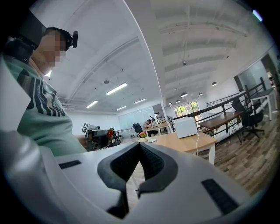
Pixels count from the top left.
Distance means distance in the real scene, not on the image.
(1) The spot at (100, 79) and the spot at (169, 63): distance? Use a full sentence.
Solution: A straight line from the spot at (100, 79) to the spot at (169, 63) would be 3.69 meters long.
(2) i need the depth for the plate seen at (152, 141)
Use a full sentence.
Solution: The plate seen at (152, 141) lies at roughly 1.14 meters from the camera.
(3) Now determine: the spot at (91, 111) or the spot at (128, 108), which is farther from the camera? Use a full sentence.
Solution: Depth comparison of the spot at (91, 111) and the spot at (128, 108): the farther is the spot at (128, 108).
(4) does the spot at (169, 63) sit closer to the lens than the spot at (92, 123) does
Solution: Yes.
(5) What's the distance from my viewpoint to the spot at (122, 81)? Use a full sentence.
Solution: The camera sees the spot at (122, 81) at a depth of 3.69 meters.
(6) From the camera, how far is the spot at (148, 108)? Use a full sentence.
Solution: Along the camera's viewing axis, the spot at (148, 108) is 6.26 meters out.
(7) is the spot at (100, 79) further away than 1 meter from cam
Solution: Yes.
